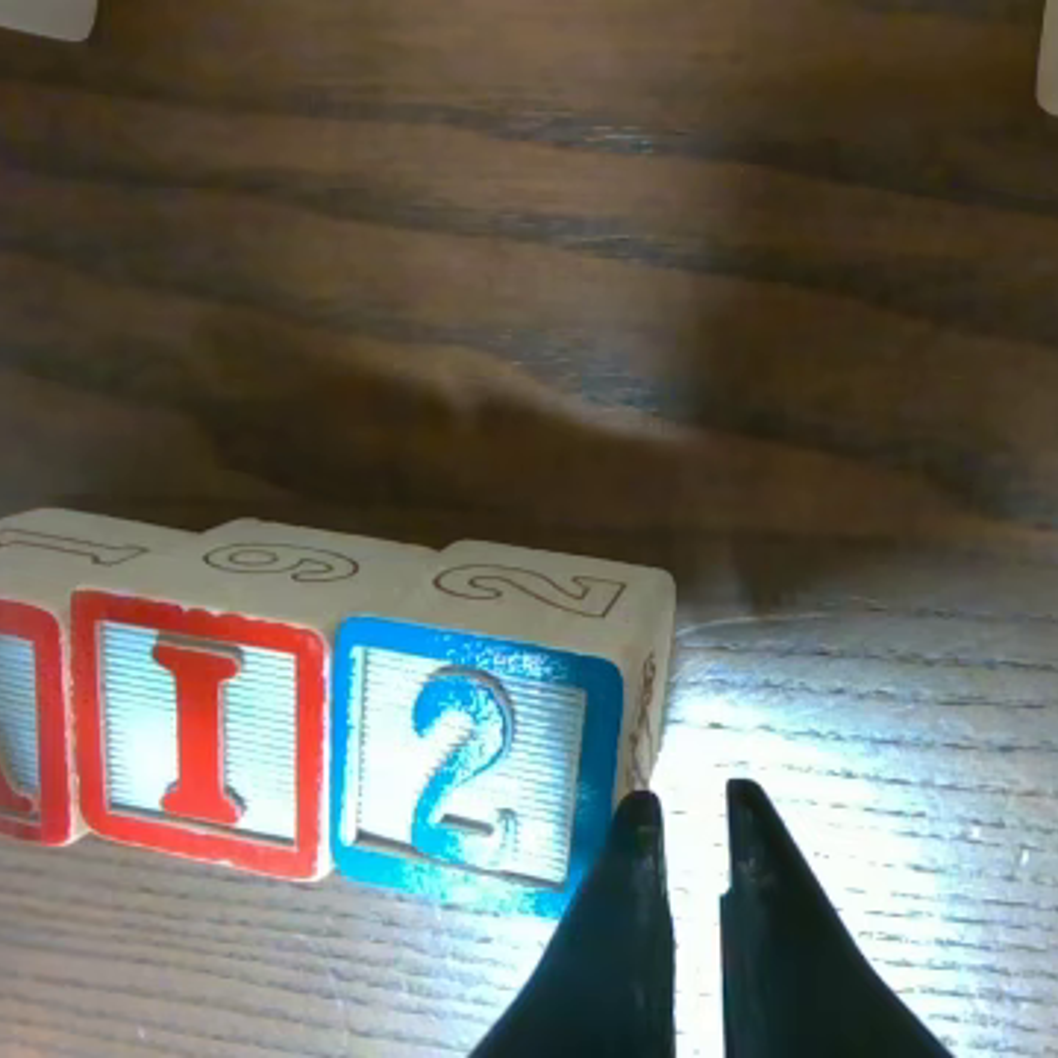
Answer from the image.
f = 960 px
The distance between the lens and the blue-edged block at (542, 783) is 0.093 metres.
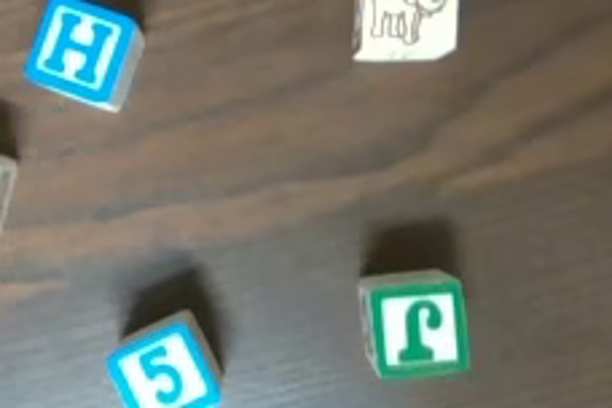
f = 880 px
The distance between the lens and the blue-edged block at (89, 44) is 0.291 metres.
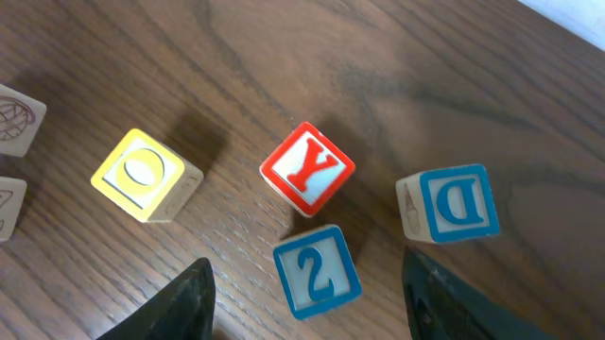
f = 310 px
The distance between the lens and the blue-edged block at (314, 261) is 0.121 metres.
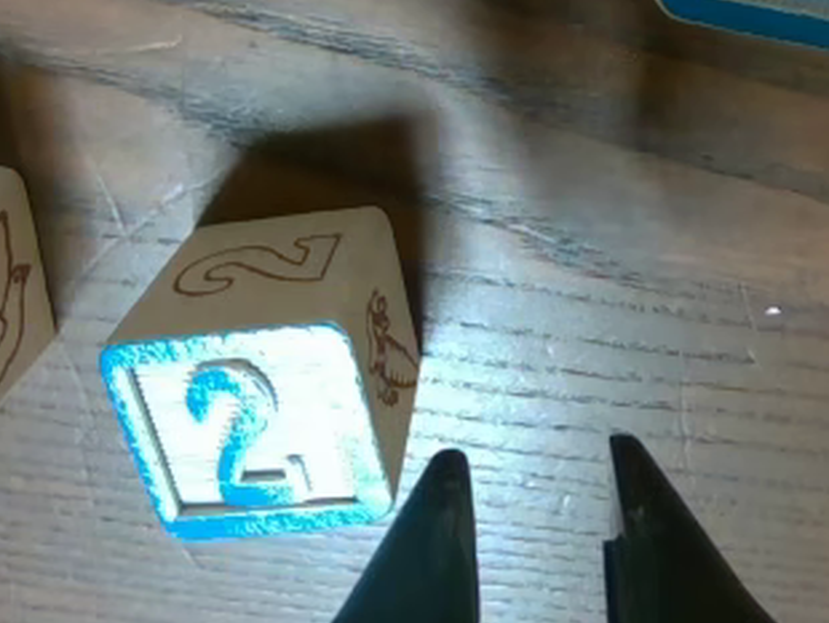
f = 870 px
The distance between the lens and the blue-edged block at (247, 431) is 0.101 metres.
